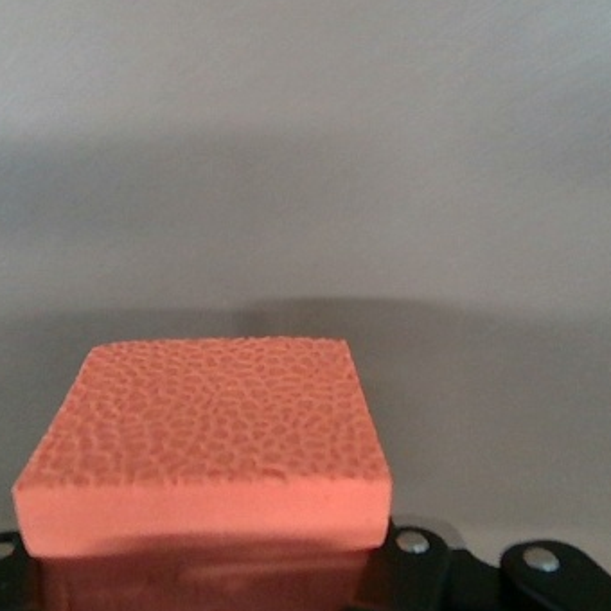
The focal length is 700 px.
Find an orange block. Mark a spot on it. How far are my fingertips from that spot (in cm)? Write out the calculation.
Where the fingertips would meet: at (222, 477), depth ≈ 16.4 cm
Orange block: at (211, 444), depth ≈ 12.0 cm
Ahead = object depth - fingertip depth = 12.0 - 16.4 = -4.4 cm
Right of the fingertips ≈ 0.1 cm
Down from the fingertips ≈ -2.2 cm
Distance = sqrt(ahead^2 + right^2 + down^2) = sqrt((-4.4)^2 + 0.1^2 + (-2.2)^2) = 4.9 cm
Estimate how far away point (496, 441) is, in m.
0.198
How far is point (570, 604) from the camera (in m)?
0.096
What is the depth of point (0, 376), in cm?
22.1
